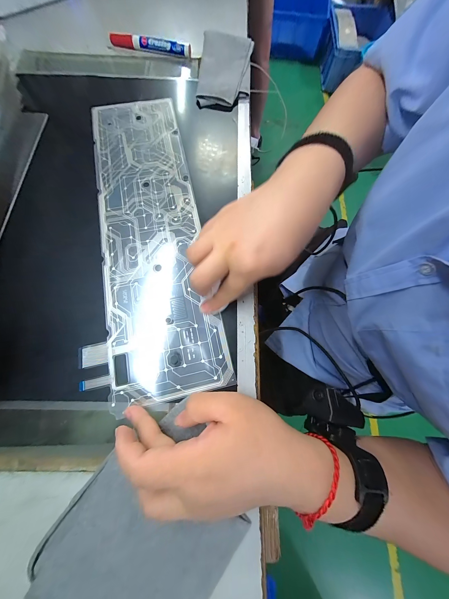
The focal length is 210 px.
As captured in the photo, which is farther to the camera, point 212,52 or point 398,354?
point 212,52

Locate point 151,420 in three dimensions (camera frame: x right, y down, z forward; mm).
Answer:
(-64, 107, 180)

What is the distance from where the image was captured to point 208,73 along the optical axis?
324 mm

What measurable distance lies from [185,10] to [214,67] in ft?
1.037

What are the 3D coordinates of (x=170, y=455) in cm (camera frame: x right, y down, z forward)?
(-3.7, 10.5, 13.9)

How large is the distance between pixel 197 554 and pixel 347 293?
29.2 cm

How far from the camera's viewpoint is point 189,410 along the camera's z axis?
6.46 inches

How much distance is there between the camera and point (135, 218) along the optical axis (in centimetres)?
25.8

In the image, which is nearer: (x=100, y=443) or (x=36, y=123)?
(x=100, y=443)

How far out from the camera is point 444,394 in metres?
0.168

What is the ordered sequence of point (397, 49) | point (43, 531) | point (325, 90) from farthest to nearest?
point (325, 90)
point (397, 49)
point (43, 531)

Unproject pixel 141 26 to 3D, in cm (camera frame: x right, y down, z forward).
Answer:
(-19.3, -63.3, 47.6)

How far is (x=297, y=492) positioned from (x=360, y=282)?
0.209 metres

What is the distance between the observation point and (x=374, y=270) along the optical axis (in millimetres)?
220

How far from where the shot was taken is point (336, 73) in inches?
66.97

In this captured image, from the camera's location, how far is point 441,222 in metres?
0.166

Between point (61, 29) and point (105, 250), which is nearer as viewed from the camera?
point (105, 250)

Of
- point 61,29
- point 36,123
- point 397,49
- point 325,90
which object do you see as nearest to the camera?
point 397,49

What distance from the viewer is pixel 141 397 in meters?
0.200

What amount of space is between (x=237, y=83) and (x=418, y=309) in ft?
1.364

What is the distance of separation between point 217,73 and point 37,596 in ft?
2.038

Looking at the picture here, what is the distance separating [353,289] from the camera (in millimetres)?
246

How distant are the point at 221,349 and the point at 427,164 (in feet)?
0.820
